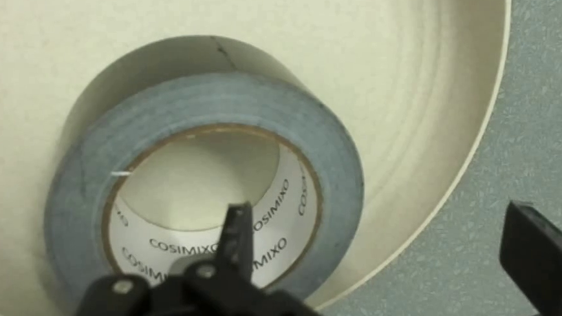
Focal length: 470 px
Let me check the distance from the tape at (231, 98) to the plate at (500, 58). ~12.3 cm
Let me check the distance from the point at (440, 139) to the point at (527, 22). ~8.0 cm
Let me check the distance from the point at (417, 145) to the point at (460, 78). ~3.8 cm
Let me check the distance from the point at (118, 70) to the point at (548, 36). ~21.6 cm
what depth is the point at (438, 11) at ~20.7 cm
The point at (118, 70) — depth? ~18.4 cm
Need depth of the tape at (231, 98) from the camera. ~14.3 cm
